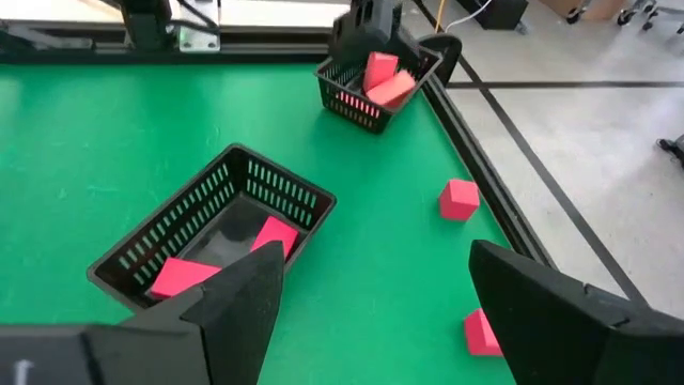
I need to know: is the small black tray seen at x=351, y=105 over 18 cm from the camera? Yes.
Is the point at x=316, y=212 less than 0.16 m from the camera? No.
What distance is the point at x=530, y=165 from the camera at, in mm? About 1727 mm.
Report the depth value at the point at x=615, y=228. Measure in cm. About 155.9 cm.
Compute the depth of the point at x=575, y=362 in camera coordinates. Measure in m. About 0.064 m.
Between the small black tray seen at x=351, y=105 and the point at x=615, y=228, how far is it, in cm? About 170.3 cm.
